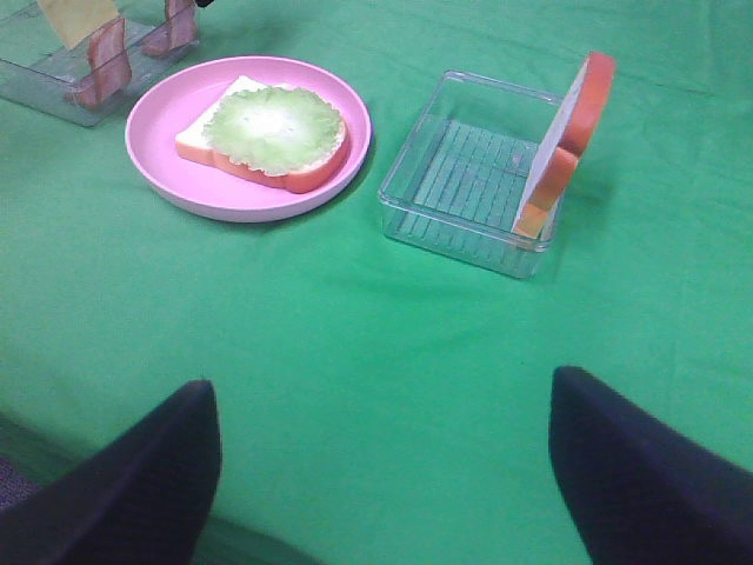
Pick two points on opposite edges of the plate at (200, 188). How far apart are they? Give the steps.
Real span ~ 20.2 cm
Edges: (126, 138), (370, 138)
Span in pixels = 370 - 126 = 244 px
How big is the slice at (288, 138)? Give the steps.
Real span ~ 13.5 cm
Edges: (200, 116), (347, 153)
Span in pixels = sqrt((347 - 200)**2 + (153 - 116)**2) = 152 px
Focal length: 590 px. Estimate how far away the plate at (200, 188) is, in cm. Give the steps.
Distance from the camera = focal length * real span / span in pixels = 590 * 20.2 / 244 = 48.8 cm
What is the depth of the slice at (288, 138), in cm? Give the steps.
Distance from the camera = focal length * real span / span in pixels = 590 * 13.5 / 152 = 52.4 cm
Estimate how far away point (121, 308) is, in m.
0.412
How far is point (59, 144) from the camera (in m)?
0.519
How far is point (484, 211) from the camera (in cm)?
49.4
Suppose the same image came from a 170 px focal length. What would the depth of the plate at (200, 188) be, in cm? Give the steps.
Distance from the camera = focal length * real span / span in pixels = 170 * 20.2 / 244 = 14.1 cm
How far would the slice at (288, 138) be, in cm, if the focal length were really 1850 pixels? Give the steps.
Distance from the camera = focal length * real span / span in pixels = 1850 * 13.5 / 152 = 164.3 cm
